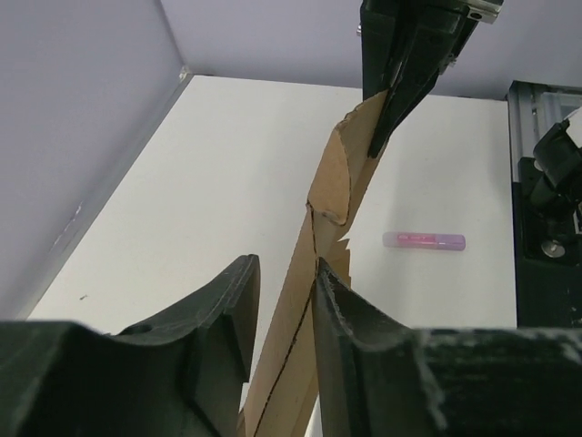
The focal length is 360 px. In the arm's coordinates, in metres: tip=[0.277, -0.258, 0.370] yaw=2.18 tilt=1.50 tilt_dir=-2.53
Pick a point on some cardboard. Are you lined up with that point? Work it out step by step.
Cardboard: at (332, 205)
Going straight down, the gripper lands at: (325, 399)
Gap right in the image: about 0.021 m
Gap up in the image: about 0.011 m
Image right, in the arm's axes = (cos(yaw), sin(yaw)) = (cos(2.18), sin(2.18)) = (-0.572, 0.820)
Image up, in the arm's axes = (-sin(yaw), cos(yaw)) = (-0.820, -0.572)
Move = gap right * image right + gap up * image up = 0.021 * (-0.572, 0.820) + 0.011 * (-0.820, -0.572) = (-0.021, 0.011) m
New position = tip + move = (0.277, -0.258) + (-0.021, 0.011) = (0.256, -0.247) m
Length of the move = sqrt((-0.021)^2 + 0.011^2) = 0.024 m
Lined up (within 0.02 m)? 0.024 >= 0.02, so no
